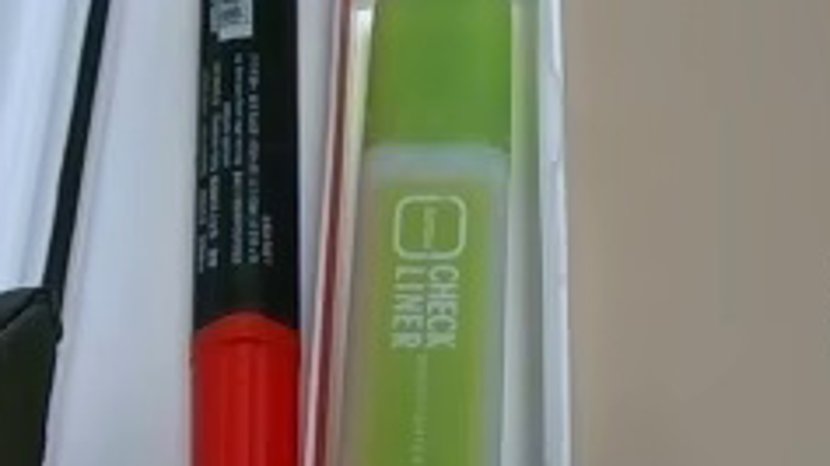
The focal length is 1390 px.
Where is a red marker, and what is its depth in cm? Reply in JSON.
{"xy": [246, 359], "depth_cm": 21.1}
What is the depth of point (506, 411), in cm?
21.6
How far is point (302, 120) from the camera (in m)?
0.245
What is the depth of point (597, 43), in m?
0.251
